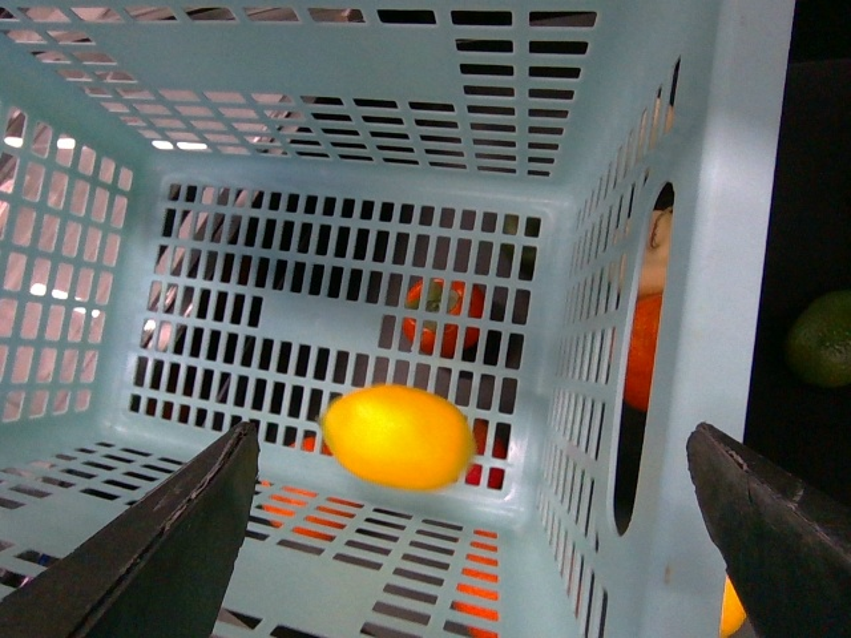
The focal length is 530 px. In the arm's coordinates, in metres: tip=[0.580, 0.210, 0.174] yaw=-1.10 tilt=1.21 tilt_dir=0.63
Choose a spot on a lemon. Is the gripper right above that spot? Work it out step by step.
Lemon: at (400, 437)
Going straight down, the gripper lands at: (578, 585)
Gap right in the picture ≈ -0.084 m
Gap up in the picture ≈ 0.081 m
Picture right, in the arm's axes = (cos(yaw), sin(yaw)) = (cos(-1.10), sin(-1.10)) = (0.454, -0.891)
Picture up, in the arm's axes = (-sin(yaw), cos(yaw)) = (0.891, 0.454)
Move = gap right × picture right + gap up × picture up = -0.084 × (0.454, -0.891) + 0.081 × (0.891, 0.454) = (0.034, 0.112) m
Target = tip + move = (0.580, 0.210) + (0.034, 0.112) = (0.614, 0.322) m
Distance to move = √(0.034² + 0.112²) = 0.117 m
Lined up (within 0.02 m)? 0.117 ≥ 0.02, so no
